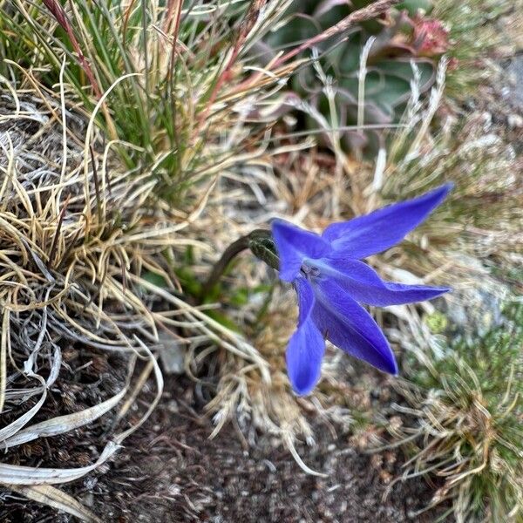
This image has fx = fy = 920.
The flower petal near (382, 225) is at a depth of 3.2 inches.
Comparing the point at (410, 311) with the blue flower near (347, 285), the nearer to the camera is the blue flower near (347, 285).
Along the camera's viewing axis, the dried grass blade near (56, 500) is 3.8 inches out.
